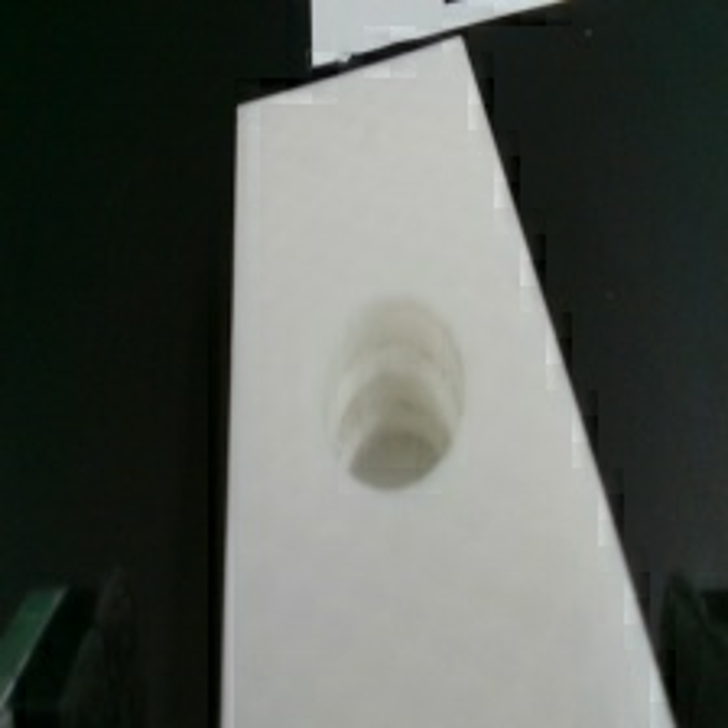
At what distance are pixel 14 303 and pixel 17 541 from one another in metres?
0.055

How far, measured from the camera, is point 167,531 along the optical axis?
121 millimetres

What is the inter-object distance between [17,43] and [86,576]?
0.183m

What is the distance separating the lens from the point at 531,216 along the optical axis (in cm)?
14.9

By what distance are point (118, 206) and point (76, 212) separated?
15mm

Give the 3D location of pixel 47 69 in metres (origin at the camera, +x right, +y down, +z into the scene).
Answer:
(-0.137, -0.069, 0.218)

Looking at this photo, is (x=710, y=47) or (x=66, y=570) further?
(x=710, y=47)

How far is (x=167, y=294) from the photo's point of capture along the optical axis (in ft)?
0.505

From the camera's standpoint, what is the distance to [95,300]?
15.6 centimetres

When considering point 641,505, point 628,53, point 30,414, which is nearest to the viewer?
point 641,505

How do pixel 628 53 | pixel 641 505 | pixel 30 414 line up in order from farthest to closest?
pixel 628 53 > pixel 30 414 > pixel 641 505

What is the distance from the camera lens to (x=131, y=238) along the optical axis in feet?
0.546

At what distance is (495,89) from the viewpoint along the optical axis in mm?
176

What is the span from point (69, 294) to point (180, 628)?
0.273 ft

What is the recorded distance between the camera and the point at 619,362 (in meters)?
0.125

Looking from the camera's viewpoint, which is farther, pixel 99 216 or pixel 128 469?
pixel 99 216

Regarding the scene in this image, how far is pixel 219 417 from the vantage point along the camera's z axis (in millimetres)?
133

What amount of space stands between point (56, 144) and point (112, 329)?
0.241 ft

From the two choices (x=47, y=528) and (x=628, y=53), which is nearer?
(x=47, y=528)

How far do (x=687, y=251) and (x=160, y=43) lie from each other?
19.8cm

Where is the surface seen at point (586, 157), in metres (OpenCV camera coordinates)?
(0.066, -0.034, 0.156)

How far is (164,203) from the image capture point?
0.172 meters

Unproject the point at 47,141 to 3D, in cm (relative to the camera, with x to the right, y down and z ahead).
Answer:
(-12.2, -4.6, 19.6)
